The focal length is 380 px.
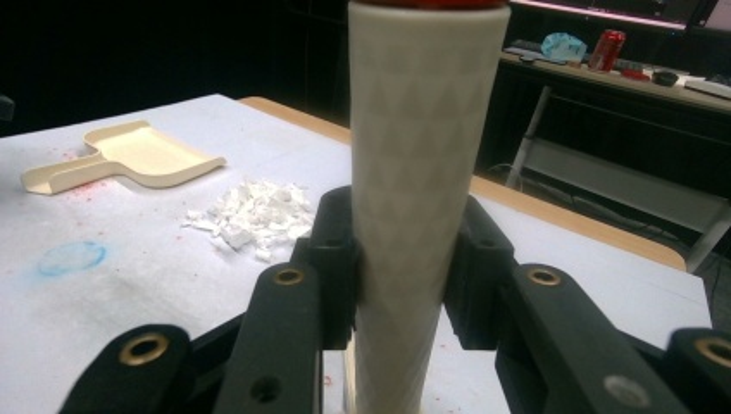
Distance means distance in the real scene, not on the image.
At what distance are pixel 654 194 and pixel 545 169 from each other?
40.9 centimetres

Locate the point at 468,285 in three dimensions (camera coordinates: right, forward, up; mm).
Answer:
(22, 78, -16)

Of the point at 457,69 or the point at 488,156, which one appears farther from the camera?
the point at 488,156

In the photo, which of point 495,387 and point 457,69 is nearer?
point 457,69

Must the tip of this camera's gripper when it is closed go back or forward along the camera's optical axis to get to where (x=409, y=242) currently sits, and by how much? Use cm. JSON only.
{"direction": "back", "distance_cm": 3.6}

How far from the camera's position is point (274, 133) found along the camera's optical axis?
24.10 inches

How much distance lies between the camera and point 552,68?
109.9 cm

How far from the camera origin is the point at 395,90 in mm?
60

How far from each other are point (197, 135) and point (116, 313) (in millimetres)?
347

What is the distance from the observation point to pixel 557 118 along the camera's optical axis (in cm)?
156.5

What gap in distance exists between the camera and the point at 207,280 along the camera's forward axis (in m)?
0.33

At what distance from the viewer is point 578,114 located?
151.7 cm

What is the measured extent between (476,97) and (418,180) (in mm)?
17

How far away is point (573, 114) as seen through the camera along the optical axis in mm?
1527

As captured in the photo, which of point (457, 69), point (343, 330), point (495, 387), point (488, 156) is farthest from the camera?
point (488, 156)

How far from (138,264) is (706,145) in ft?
5.77

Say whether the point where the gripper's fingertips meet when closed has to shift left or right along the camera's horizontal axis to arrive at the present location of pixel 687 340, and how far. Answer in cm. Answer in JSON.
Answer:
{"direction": "right", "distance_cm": 4.3}

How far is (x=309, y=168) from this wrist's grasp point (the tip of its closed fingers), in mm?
428

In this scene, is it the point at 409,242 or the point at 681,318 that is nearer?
the point at 409,242

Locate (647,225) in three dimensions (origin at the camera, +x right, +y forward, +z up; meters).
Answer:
(1.298, 1.709, -0.085)

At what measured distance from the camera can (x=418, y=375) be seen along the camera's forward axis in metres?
0.10

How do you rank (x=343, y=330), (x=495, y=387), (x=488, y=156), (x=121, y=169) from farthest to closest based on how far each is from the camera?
(x=488, y=156)
(x=121, y=169)
(x=495, y=387)
(x=343, y=330)

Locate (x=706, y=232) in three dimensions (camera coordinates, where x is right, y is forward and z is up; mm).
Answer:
(1276, 1392, -95)

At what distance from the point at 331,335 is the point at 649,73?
1.49 metres

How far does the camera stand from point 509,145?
5.689 feet

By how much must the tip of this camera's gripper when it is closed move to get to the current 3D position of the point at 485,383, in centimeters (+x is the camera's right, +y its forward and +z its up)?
(8.1, 16.5, -12.5)

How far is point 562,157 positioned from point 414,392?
5.710ft
